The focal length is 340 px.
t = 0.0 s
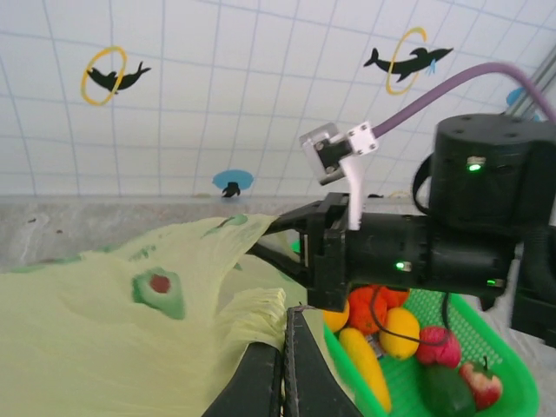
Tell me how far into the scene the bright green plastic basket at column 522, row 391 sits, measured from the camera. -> roughly 47.9 cm
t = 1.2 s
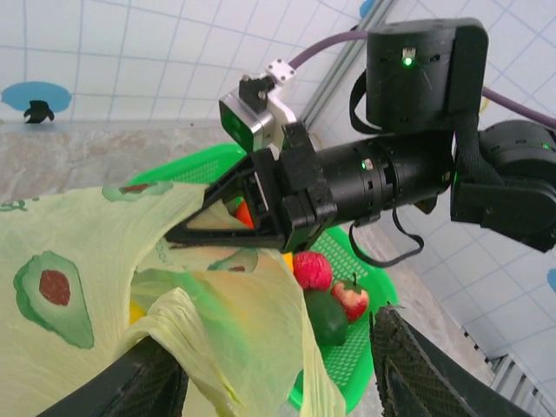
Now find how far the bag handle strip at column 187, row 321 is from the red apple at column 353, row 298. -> roughly 44.6 cm
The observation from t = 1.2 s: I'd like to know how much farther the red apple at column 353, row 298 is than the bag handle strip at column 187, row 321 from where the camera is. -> roughly 41.3 cm
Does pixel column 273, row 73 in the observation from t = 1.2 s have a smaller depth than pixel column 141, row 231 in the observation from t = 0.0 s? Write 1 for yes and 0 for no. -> 1
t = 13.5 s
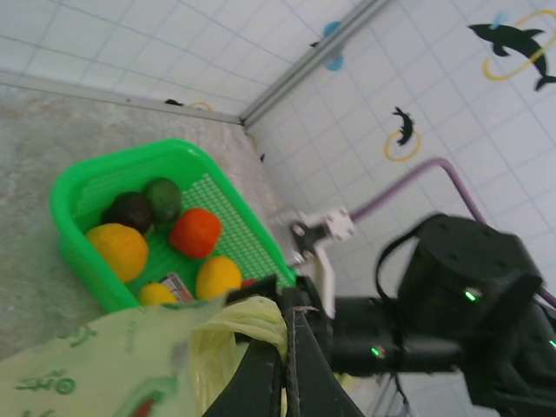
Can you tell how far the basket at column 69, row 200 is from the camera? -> roughly 34.1 cm
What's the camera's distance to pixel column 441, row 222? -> roughly 22.3 cm
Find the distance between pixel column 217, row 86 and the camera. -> roughly 75.9 cm
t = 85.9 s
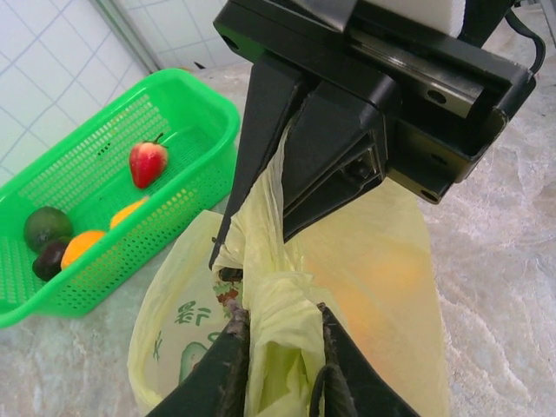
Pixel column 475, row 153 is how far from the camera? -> roughly 10.7 cm
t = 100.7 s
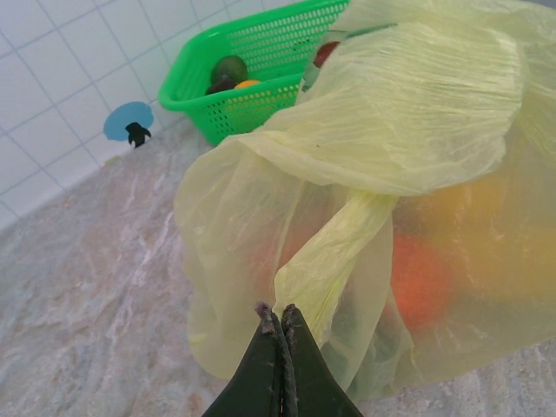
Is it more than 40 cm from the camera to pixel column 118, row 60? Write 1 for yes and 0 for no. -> 1
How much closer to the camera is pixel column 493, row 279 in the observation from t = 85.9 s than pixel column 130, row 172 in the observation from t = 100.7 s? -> 22.8 cm
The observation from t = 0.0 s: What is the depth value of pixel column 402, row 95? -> roughly 70.5 cm
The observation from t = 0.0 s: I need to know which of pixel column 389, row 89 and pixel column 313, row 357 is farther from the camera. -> pixel column 389, row 89
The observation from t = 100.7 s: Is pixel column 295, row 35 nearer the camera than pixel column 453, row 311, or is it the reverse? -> pixel column 453, row 311
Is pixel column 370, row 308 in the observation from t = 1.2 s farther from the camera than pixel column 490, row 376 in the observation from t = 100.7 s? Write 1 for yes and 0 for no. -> 1
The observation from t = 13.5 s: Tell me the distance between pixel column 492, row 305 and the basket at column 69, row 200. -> roughly 37.2 cm
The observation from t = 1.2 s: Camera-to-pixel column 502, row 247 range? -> roughly 67.9 cm
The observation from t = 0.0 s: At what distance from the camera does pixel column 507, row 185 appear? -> roughly 19.4 cm
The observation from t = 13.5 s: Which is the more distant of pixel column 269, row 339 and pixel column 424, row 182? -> pixel column 424, row 182
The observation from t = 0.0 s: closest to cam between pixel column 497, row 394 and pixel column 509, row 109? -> pixel column 497, row 394
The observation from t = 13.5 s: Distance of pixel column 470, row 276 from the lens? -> roughly 19.0 cm
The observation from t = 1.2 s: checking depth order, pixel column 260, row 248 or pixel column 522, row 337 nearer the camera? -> pixel column 260, row 248
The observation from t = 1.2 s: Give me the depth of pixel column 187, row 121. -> roughly 72.2 cm
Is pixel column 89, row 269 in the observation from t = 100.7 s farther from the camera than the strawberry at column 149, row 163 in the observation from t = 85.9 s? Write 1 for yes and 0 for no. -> 0
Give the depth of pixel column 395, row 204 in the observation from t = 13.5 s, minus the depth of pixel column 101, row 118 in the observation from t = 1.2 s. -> 15.7 cm
